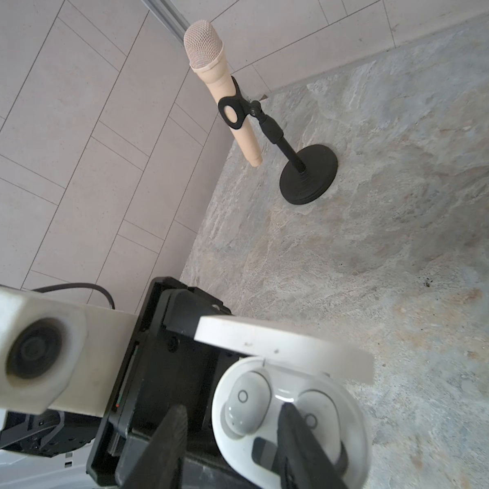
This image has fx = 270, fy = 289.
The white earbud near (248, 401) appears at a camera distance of 9.9 centimetres.
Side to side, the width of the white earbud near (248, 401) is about 1.4 centimetres.
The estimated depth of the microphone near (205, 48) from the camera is 34.1 centimetres.
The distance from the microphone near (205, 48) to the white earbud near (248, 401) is 38.1 centimetres.
